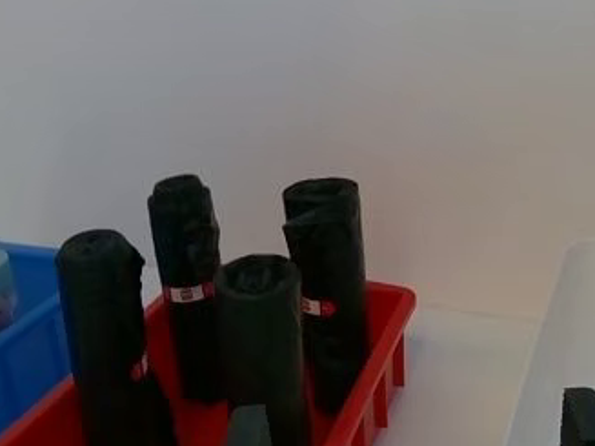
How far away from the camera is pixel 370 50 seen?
1.804 ft

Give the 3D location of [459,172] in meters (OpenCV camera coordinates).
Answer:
(0.129, -0.041, 0.560)

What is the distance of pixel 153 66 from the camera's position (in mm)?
638

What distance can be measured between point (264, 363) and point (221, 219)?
0.342 metres

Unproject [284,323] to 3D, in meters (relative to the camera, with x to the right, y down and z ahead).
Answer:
(-0.005, 0.047, 0.343)

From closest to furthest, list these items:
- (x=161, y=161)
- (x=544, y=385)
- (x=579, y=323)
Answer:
(x=544, y=385) → (x=579, y=323) → (x=161, y=161)

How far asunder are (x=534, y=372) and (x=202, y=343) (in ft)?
0.781

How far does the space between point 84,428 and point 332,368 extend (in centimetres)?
14.9

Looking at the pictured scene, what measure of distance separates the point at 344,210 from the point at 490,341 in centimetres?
20.8

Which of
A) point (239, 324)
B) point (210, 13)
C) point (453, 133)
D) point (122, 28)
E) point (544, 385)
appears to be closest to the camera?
point (239, 324)

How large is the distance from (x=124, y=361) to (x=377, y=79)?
287 millimetres

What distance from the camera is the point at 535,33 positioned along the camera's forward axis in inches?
19.36

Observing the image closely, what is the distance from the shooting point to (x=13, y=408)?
1.679ft

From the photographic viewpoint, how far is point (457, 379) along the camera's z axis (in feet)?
1.711

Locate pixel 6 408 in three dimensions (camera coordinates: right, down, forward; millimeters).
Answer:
(-189, 122, 506)

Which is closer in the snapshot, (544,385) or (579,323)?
(544,385)

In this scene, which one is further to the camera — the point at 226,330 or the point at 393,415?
the point at 393,415

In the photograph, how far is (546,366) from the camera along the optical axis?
0.384m

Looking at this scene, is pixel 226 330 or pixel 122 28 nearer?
pixel 226 330

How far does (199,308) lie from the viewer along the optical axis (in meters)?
0.492

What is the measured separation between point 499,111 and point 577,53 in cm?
7.2

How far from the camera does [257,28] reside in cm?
58.2

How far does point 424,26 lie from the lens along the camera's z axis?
0.524 m
